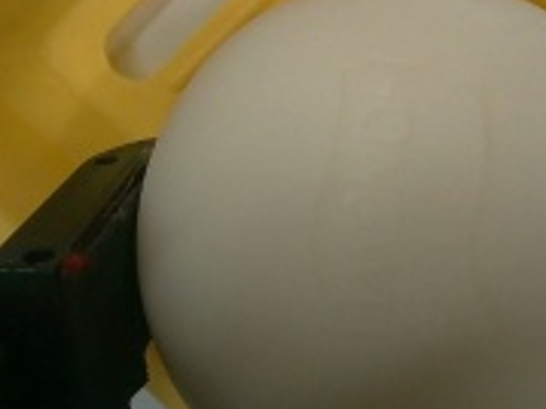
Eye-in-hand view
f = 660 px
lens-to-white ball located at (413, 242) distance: 0.07 meters
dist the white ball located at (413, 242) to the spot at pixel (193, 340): 0.03 meters
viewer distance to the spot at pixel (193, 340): 0.08 meters
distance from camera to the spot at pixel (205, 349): 0.08 meters
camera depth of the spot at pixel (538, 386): 0.07 meters
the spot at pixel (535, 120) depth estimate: 0.07 meters
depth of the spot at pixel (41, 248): 0.07 meters
